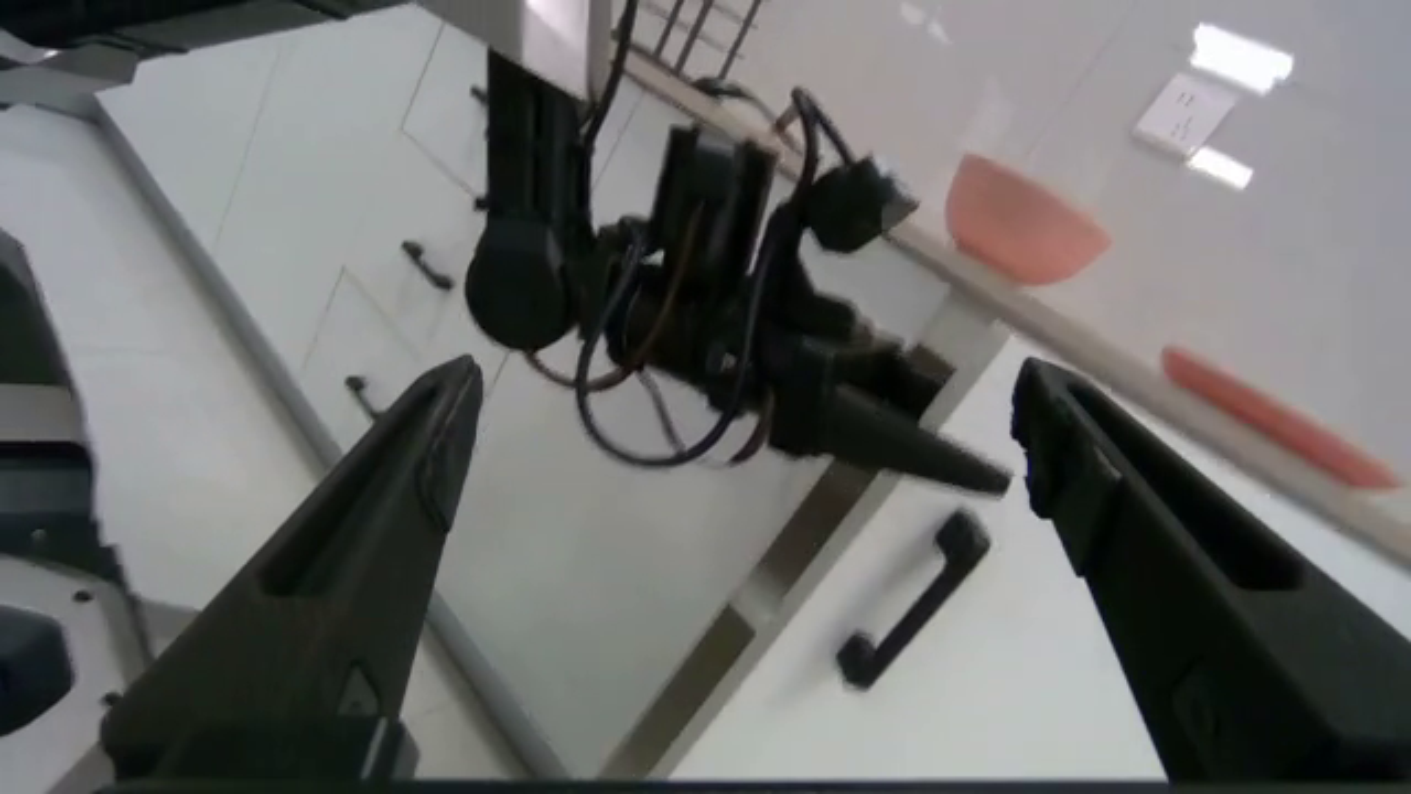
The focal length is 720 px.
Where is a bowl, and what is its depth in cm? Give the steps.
Location: (1026, 217)
Endpoints: (951, 189), (1086, 268)
Apparent span = √((1086 − 951)² + (268 − 189)²) = 156 px
True span ≈ 13.3 cm
Distance = focal length × true span ÷ apparent span = 720 × 13.3 ÷ 156 = 61.4 cm
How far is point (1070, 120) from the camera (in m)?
1.048
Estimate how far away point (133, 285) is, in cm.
131.1
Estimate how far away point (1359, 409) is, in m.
0.864
